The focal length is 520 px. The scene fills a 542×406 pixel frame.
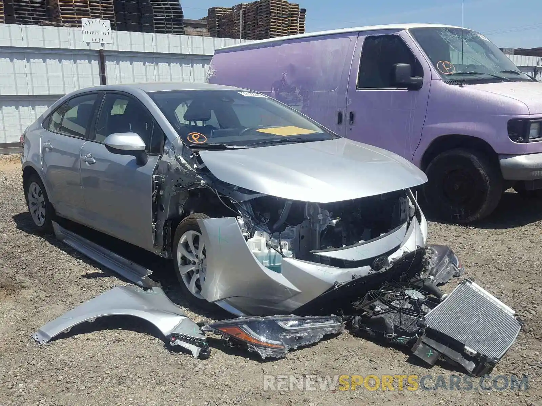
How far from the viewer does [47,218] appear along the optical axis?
566cm

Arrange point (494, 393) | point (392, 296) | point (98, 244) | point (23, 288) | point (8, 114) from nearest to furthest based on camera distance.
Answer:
1. point (494, 393)
2. point (392, 296)
3. point (23, 288)
4. point (98, 244)
5. point (8, 114)

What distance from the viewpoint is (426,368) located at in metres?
3.02

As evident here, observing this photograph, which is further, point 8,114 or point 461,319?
point 8,114

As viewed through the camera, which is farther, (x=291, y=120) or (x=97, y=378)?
(x=291, y=120)

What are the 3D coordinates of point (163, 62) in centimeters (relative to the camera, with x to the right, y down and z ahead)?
(-295, -385, 1422)

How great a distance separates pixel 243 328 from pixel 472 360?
4.38ft

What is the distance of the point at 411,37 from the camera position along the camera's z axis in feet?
20.7

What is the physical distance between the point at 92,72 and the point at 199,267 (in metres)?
11.0

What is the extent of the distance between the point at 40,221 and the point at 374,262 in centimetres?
410

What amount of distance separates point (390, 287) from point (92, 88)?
3543 millimetres

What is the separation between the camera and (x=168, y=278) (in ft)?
14.6

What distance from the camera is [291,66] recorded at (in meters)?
7.48

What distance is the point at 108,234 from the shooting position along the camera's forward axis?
472 centimetres

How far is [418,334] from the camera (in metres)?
3.16

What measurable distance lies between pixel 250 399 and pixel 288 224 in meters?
1.16

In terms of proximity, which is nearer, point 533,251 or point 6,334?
point 6,334

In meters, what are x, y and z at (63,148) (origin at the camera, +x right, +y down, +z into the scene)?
(-2.06, -0.55, 5.16)

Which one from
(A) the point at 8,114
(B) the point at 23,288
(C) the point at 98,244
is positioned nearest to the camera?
(B) the point at 23,288

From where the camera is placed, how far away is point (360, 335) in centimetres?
340

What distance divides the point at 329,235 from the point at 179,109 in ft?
5.68

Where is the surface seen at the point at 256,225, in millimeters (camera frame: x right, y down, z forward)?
(-98, 147, 3434)

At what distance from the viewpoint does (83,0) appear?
15531 millimetres
